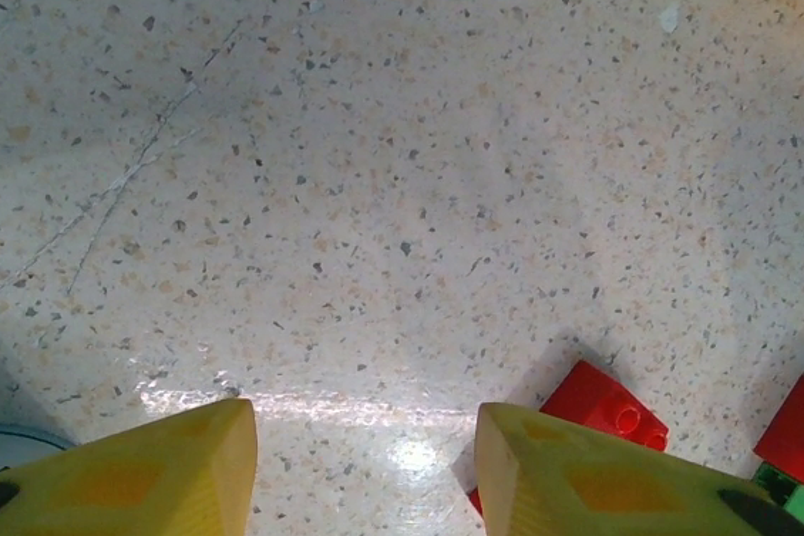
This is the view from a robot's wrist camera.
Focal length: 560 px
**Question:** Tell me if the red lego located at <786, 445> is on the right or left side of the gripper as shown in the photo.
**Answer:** right

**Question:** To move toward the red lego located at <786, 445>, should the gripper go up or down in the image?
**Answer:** down

